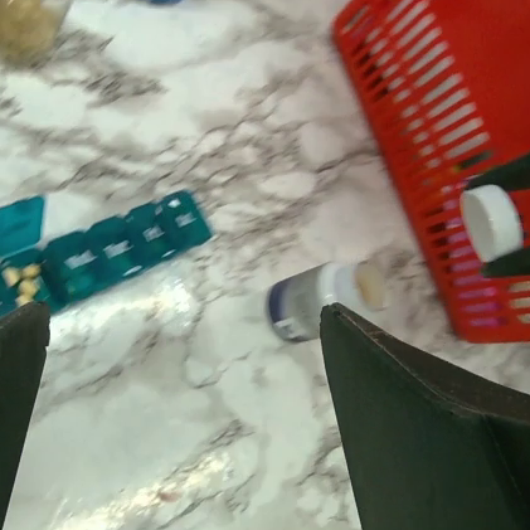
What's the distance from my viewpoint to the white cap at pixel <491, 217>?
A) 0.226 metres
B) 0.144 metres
A
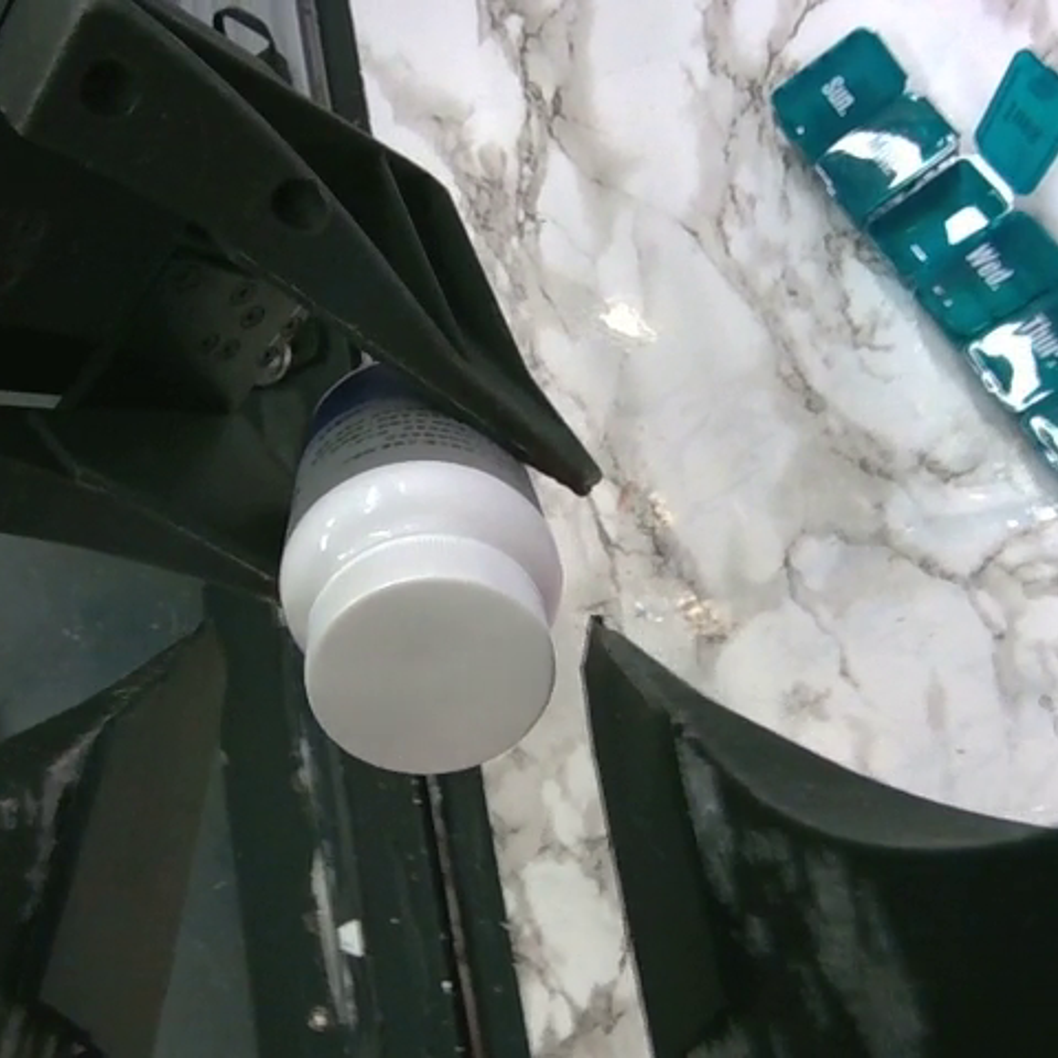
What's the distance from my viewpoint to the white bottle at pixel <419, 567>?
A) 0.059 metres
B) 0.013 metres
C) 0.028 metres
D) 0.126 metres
D
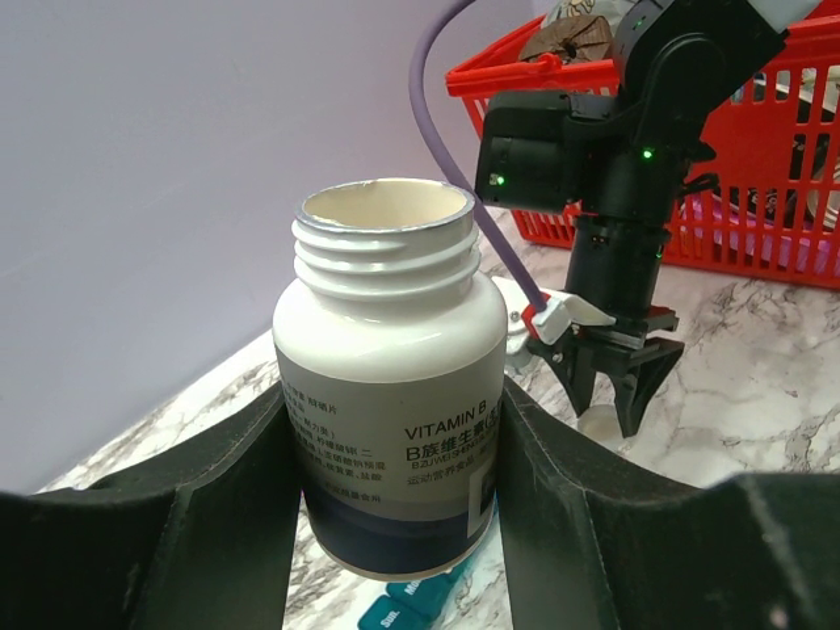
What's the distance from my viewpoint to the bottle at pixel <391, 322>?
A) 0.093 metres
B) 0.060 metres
A
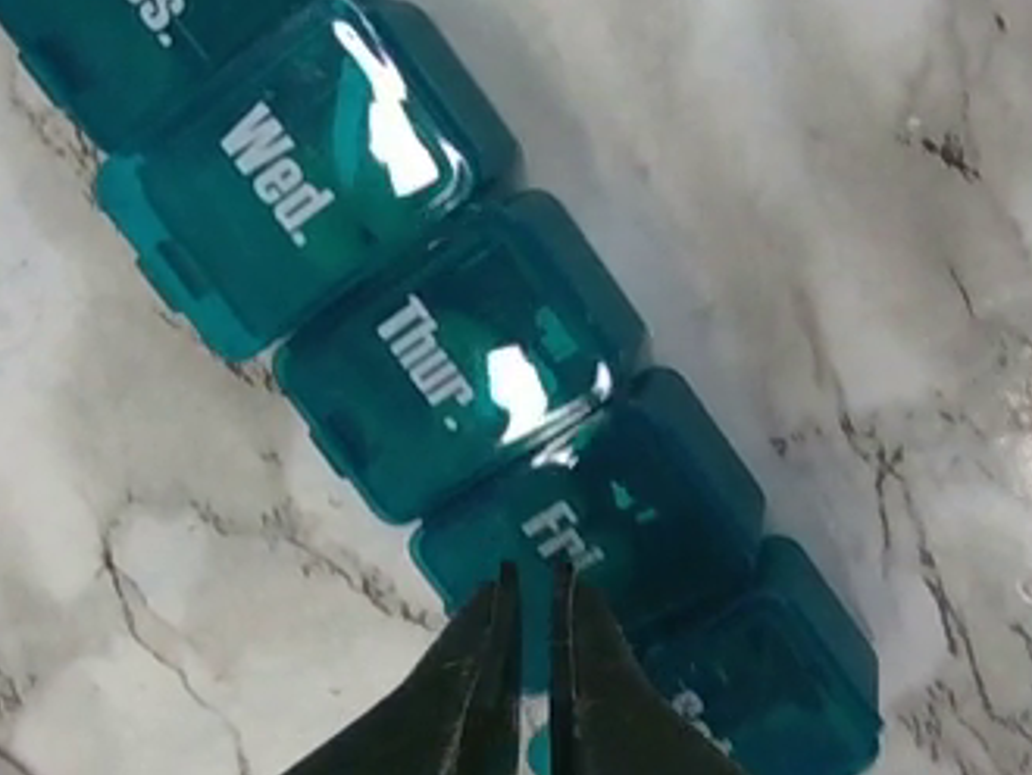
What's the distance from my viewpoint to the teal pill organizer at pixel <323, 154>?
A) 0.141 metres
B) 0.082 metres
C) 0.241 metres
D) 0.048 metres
A
